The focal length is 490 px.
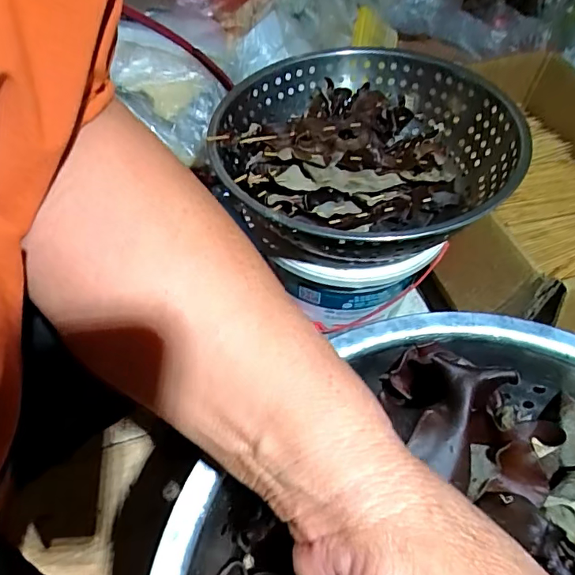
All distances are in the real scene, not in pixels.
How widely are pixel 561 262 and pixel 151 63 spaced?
2.079 ft

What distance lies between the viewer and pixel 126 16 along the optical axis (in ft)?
2.272

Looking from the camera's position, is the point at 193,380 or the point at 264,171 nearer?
the point at 193,380

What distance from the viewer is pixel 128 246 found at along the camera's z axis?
19.4 cm

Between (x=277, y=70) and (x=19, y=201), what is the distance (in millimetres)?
476

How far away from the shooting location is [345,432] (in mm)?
162

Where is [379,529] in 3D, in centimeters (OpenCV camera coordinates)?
(2.7, 7.1, 14.5)

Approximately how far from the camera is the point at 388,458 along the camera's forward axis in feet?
0.519

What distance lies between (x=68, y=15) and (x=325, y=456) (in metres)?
0.176

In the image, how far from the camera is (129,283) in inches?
7.46

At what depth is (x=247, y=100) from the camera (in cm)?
60.2

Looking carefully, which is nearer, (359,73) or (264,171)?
(264,171)

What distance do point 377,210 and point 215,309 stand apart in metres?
0.370

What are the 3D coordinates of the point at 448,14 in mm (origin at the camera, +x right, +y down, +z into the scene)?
(321, -544, 981)

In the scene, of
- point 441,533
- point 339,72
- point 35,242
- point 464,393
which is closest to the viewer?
point 441,533

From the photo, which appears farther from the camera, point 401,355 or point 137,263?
point 401,355

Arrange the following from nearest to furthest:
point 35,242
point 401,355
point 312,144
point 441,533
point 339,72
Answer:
point 441,533, point 35,242, point 401,355, point 312,144, point 339,72

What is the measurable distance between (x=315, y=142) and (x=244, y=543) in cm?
38.7

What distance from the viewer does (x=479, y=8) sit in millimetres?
1060

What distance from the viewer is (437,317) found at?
32.4cm

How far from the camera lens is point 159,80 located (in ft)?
2.347

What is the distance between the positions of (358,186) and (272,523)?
1.170 ft

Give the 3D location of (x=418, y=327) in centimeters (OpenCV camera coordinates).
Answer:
(8.6, 2.6, 32.5)
